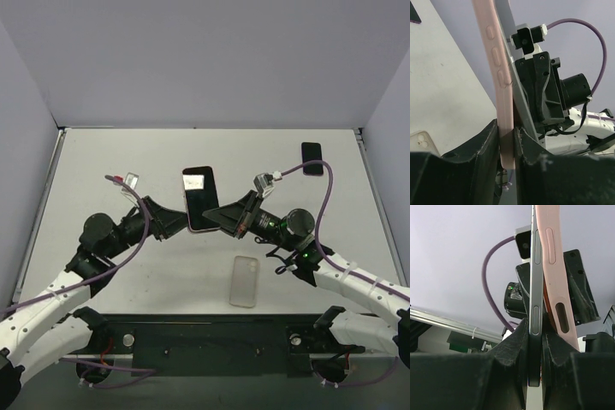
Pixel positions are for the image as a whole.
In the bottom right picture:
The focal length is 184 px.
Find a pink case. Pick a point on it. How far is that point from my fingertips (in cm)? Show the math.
Where the fingertips would meet: at (535, 322), depth ≈ 14.9 cm
Pink case: at (554, 253), depth ≈ 10.0 cm
Ahead = object depth - fingertip depth = 10.0 - 14.9 = -4.9 cm
Right of the fingertips ≈ 1.1 cm
Down from the fingertips ≈ -4.4 cm
Straight-line distance = √(ahead² + right² + down²) = √((-4.9)² + 1.1² + (-4.4)²) = 6.7 cm
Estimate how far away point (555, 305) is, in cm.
10.6
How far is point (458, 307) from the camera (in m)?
0.798
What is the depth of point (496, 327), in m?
0.823
